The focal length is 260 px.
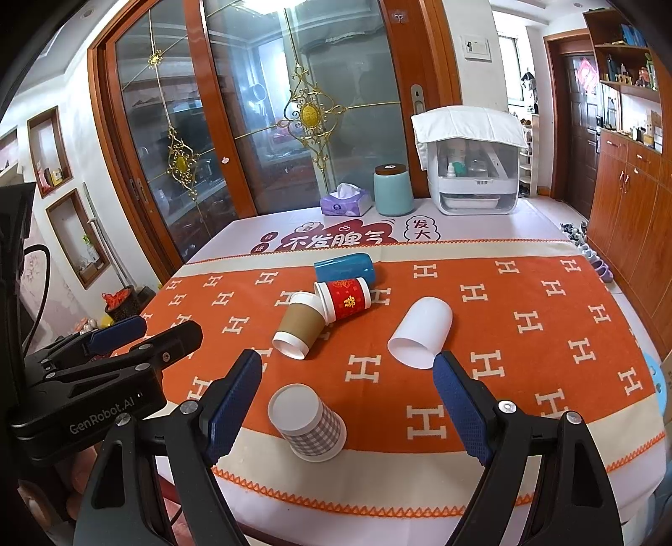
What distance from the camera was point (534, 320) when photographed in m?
0.339

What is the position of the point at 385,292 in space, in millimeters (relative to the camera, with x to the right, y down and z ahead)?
(70, 7, 466)

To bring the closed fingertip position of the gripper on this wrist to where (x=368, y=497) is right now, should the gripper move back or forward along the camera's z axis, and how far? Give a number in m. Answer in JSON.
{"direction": "forward", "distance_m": 0.079}

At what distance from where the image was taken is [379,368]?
1.129 feet

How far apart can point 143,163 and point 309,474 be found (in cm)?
156.8

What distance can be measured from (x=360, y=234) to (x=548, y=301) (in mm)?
479

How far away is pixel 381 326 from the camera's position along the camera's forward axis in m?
0.405

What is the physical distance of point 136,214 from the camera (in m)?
1.025

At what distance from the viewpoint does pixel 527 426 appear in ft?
0.204

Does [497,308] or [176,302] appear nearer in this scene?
[497,308]

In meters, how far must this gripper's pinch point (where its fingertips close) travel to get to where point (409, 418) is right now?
0.205

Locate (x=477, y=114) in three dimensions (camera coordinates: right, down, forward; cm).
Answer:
(33.5, -44.8, 48.9)

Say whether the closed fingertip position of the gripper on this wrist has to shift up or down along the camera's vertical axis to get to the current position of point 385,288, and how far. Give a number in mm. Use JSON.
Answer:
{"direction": "up", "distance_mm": 36}

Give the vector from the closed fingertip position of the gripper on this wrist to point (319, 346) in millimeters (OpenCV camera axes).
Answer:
(-44, 54, 265)

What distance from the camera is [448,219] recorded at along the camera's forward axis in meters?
0.656

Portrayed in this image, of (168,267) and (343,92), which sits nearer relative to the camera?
(343,92)

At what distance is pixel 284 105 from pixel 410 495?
1.021m

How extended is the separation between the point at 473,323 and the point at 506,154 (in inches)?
19.39

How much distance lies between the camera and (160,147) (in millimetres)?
980

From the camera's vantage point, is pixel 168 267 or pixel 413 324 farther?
pixel 168 267

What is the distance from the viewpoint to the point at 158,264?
1235 millimetres

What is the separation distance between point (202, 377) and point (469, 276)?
52.4cm

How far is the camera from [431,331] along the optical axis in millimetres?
310

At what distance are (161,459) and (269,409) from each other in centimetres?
24.9

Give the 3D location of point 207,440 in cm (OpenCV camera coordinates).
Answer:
(-4.5, 4.9, 6.4)

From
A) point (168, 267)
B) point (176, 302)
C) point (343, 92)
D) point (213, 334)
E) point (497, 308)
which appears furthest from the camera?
point (168, 267)

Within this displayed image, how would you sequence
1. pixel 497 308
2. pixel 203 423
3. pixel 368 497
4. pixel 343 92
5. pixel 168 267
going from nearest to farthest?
pixel 203 423
pixel 368 497
pixel 497 308
pixel 343 92
pixel 168 267
